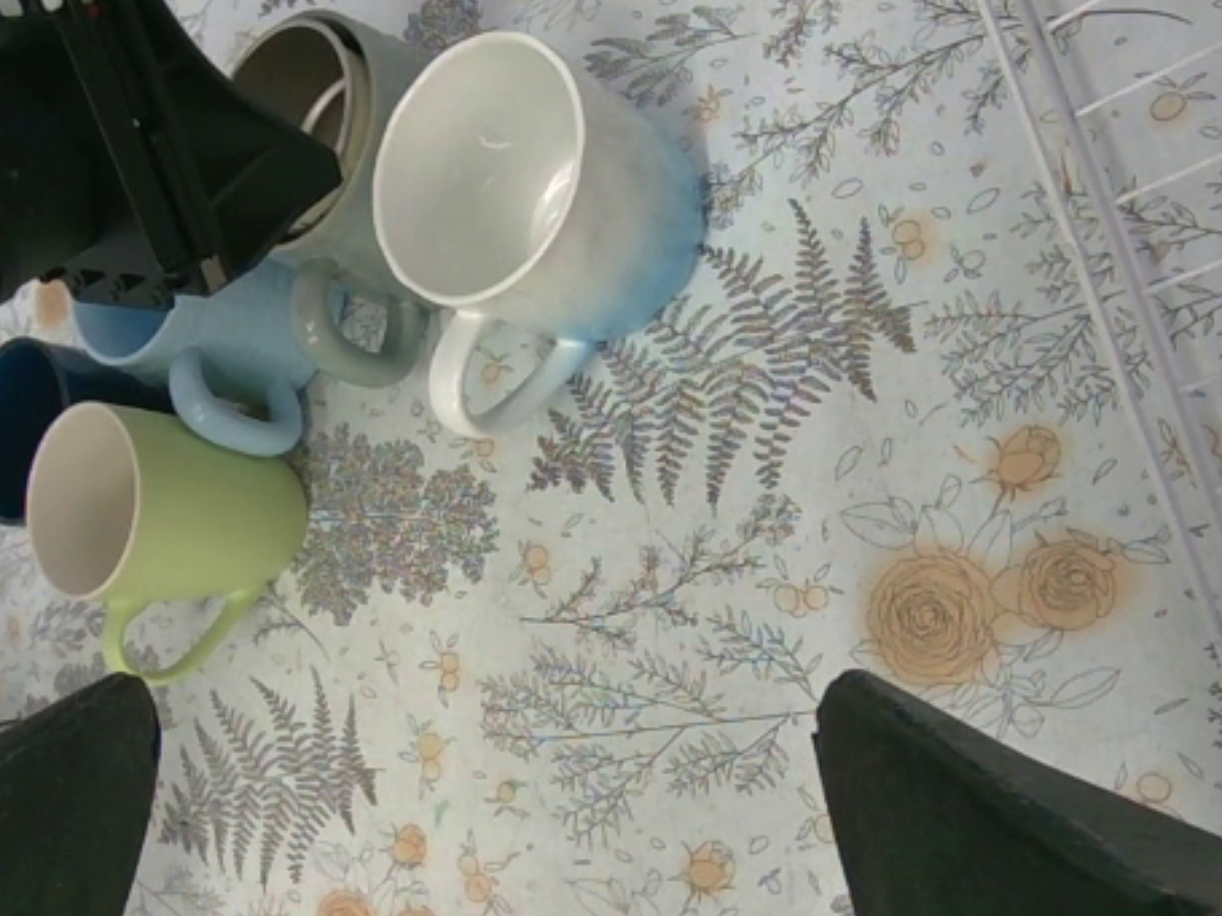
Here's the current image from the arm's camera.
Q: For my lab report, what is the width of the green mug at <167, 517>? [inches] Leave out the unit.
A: 4.2
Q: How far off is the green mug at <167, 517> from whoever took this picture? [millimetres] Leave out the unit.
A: 463
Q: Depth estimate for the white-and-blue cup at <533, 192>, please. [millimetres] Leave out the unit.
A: 456
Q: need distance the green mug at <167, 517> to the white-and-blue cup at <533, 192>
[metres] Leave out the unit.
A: 0.193
